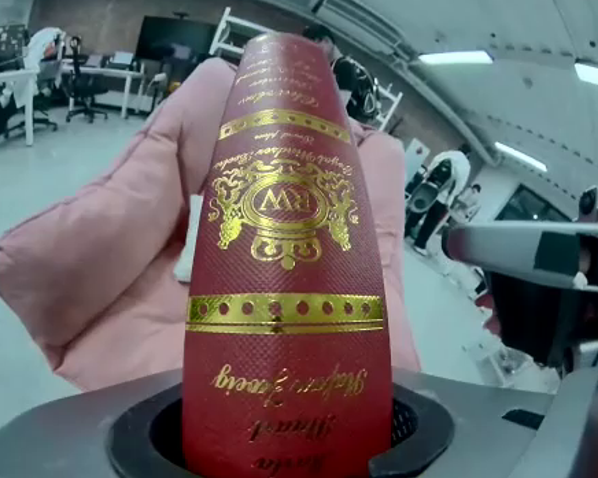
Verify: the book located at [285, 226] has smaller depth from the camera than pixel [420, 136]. yes
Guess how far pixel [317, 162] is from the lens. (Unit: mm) That's 81 mm.
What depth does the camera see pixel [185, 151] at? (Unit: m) About 0.411 m.
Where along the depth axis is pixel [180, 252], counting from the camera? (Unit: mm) It's about 399 mm away.
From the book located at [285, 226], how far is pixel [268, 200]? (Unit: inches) I get 0.4 in.
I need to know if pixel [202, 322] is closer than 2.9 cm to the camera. no
